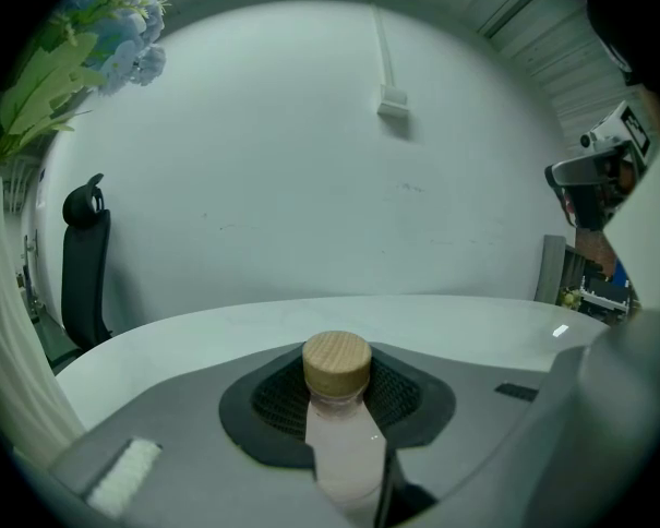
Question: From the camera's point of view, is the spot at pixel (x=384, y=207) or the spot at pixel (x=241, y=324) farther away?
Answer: Farther: the spot at pixel (x=384, y=207)

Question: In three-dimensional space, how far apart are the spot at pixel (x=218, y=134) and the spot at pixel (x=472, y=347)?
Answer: That's roughly 82.9 cm.

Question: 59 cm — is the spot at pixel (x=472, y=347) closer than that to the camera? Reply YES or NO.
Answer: YES

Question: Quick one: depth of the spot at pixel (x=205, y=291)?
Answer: Somewhere near 42.1 cm.

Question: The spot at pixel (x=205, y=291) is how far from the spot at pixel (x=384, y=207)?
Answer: 57.0 cm

